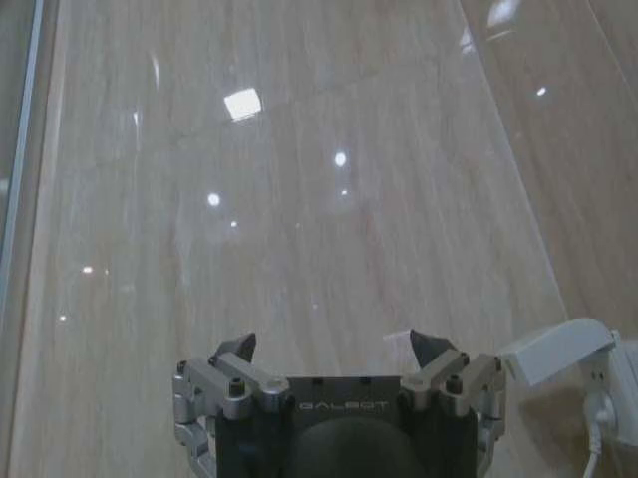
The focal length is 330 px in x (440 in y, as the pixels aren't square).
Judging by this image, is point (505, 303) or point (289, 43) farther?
point (289, 43)

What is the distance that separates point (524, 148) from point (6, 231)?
1.00 metres

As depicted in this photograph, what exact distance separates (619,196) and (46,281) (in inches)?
37.29

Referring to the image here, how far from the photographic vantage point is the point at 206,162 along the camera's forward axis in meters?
0.65

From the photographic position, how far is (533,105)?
1.647ft

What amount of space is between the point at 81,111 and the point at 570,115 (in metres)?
0.97

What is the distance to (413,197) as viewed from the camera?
1.820 ft

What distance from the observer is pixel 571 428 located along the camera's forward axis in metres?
0.41

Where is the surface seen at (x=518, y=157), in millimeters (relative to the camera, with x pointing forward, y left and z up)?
(545, -338, 116)

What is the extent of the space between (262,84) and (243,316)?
1.261ft

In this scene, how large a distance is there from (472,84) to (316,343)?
1.529ft

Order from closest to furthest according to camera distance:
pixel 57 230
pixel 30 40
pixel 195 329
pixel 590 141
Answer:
pixel 590 141, pixel 195 329, pixel 57 230, pixel 30 40

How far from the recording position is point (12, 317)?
23.79 inches

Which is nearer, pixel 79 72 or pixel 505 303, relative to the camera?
pixel 505 303

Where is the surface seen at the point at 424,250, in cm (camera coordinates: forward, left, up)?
(52.2, -16.7, -0.3)

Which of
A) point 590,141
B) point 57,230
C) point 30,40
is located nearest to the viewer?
point 590,141

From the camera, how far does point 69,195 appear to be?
26.56 inches

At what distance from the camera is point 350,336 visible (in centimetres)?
47.2

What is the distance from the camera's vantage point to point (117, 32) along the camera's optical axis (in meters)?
0.82

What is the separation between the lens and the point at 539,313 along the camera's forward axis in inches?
17.57

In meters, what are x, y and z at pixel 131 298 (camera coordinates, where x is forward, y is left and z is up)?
(0.579, 0.345, -0.069)

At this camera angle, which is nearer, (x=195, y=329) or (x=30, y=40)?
(x=195, y=329)

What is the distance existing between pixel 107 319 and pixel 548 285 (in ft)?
2.36
